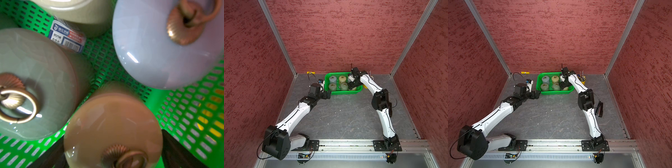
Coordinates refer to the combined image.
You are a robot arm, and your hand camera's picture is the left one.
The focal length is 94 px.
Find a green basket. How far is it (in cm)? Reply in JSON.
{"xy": [200, 109], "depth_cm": 9.8}
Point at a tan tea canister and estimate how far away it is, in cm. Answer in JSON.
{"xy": [113, 123], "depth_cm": 6.5}
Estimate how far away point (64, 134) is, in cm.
7.3
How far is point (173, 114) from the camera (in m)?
0.122
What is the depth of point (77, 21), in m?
0.085
